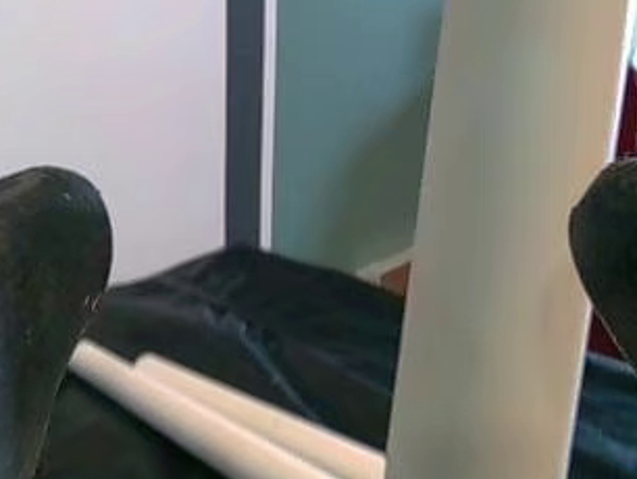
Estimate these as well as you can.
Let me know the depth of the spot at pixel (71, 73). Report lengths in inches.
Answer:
30.8
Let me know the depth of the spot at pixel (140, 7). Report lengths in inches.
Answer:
32.8
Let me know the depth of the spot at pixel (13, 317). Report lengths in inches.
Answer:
2.9
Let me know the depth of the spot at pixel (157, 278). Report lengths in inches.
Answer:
36.1
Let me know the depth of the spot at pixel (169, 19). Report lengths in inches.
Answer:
34.3
